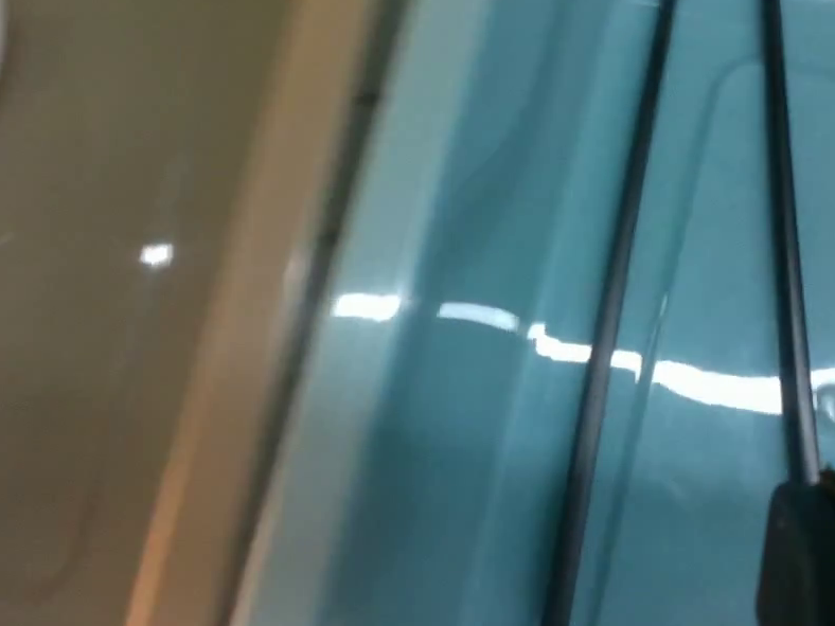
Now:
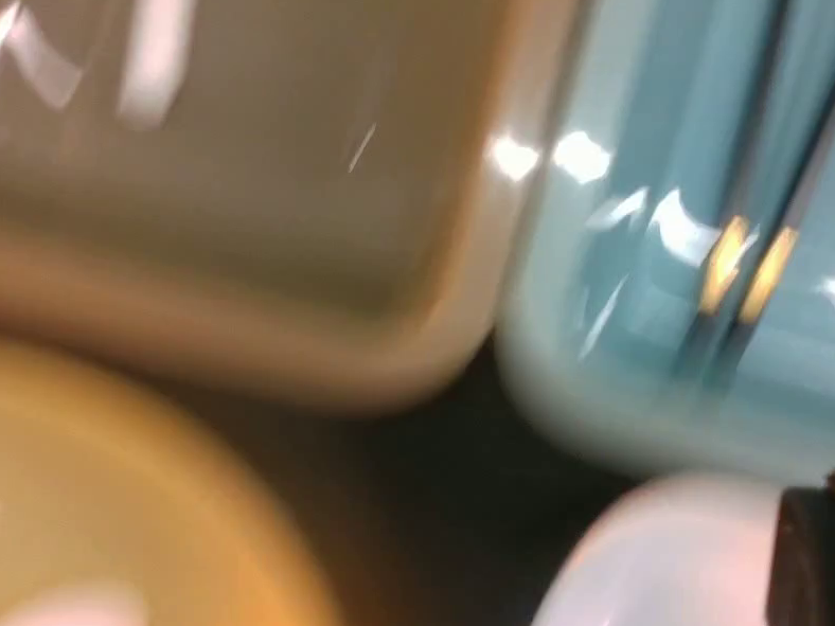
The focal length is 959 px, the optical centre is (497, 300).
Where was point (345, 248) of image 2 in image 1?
out of view
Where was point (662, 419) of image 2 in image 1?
out of view
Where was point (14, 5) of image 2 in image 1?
out of view
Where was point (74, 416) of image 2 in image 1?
out of view
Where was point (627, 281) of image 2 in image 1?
out of view
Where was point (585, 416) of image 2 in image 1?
out of view
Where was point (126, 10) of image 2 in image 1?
out of view
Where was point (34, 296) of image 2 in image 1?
out of view
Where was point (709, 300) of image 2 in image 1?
out of view
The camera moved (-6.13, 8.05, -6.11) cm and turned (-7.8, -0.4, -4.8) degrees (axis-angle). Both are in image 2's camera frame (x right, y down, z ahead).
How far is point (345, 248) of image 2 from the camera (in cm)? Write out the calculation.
In image 1: out of view, so can't triangulate
Depth by eye ≈ 32.1 cm
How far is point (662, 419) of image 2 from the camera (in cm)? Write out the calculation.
In image 1: out of view, so can't triangulate
Depth by eye ≈ 31.5 cm
